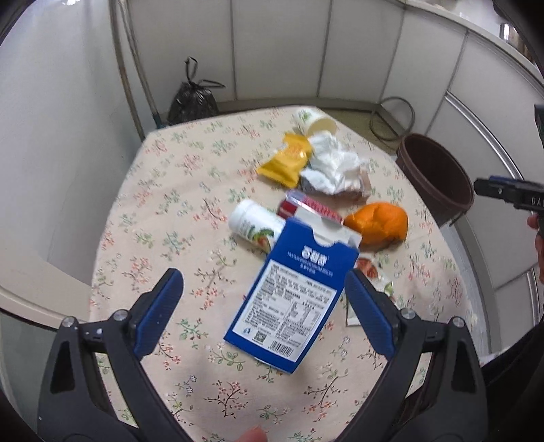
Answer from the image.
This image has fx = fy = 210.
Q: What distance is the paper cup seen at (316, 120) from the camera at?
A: 33.8 cm
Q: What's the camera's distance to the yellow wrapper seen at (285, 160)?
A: 30.5 cm
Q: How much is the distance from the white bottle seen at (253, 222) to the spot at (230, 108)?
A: 81.6 cm
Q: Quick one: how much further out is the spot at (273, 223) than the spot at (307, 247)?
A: 4.5 cm
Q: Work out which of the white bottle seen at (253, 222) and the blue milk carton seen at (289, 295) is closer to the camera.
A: The blue milk carton
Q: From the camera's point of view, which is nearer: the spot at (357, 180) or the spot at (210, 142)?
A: The spot at (357, 180)
